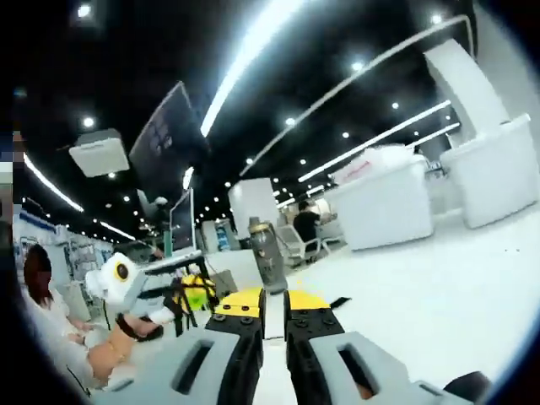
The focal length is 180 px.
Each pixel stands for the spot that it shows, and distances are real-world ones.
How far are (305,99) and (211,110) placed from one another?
1.681 m

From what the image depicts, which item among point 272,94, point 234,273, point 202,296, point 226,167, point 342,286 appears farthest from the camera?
point 226,167

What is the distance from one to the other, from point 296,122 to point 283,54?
1.339 m

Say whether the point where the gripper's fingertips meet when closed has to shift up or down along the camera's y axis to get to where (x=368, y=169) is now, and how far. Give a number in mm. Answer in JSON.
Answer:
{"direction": "up", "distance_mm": 173}

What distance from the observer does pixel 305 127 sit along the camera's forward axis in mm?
3645

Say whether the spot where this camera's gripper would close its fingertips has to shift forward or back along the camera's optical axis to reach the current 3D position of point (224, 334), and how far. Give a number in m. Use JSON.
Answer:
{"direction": "back", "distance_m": 0.078}

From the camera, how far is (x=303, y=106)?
9.629ft

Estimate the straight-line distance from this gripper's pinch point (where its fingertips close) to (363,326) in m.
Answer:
0.193

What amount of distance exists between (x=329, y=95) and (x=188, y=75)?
82.44 inches

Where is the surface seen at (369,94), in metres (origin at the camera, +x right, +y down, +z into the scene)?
(1.792, -2.141, 2.726)

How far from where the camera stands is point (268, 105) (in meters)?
2.770

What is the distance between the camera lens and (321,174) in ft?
18.116

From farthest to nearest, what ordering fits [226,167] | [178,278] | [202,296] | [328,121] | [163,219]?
[226,167], [328,121], [163,219], [178,278], [202,296]

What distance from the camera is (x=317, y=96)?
2710mm

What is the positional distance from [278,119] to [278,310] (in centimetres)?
336.0

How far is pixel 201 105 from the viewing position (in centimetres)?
220.5

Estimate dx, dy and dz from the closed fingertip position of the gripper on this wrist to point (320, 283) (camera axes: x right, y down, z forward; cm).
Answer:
(10.5, 17.3, 33.7)

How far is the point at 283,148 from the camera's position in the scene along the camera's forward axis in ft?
14.142

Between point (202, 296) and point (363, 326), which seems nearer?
point (202, 296)

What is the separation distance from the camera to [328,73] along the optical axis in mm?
2198

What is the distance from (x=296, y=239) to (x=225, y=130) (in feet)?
7.700

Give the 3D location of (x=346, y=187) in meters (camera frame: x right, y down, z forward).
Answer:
(0.244, -0.056, 0.618)

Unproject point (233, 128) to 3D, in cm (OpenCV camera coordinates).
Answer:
(-87.5, -141.9, 311.8)

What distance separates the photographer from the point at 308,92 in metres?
2.590

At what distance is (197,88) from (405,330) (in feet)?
9.090

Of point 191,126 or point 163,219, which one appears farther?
point 163,219
